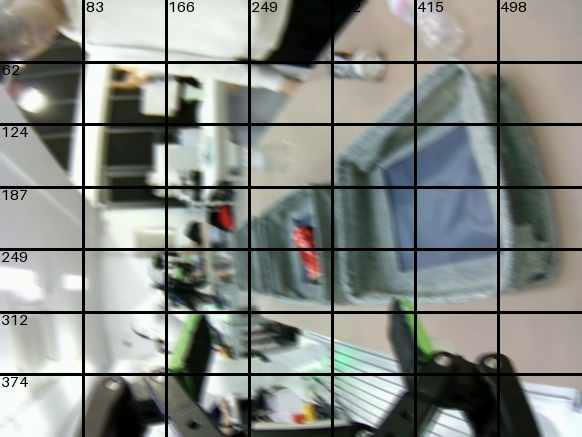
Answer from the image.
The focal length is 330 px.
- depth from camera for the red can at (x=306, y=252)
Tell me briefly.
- The camera is 67.7 cm from the red can at (x=306, y=252).
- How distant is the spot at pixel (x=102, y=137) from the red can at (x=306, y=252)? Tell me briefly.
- I'd say 565.5 cm.
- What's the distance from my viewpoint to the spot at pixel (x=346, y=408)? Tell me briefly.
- The camera is 88.8 cm from the spot at pixel (x=346, y=408).
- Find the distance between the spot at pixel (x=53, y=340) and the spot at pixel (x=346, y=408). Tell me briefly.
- Approximately 312.9 cm.
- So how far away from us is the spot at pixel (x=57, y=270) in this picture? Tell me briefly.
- I'd estimate 310.6 cm.
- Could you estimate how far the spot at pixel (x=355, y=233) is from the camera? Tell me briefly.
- I'd estimate 48.9 cm.
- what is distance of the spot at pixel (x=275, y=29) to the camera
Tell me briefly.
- Maybe 69.4 cm.
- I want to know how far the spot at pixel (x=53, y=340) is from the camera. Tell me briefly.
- Roughly 260.3 cm from the viewpoint.
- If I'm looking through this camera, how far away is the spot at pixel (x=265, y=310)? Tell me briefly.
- Roughly 112.2 cm from the viewpoint.
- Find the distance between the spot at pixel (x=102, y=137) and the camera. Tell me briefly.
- 500.6 cm.
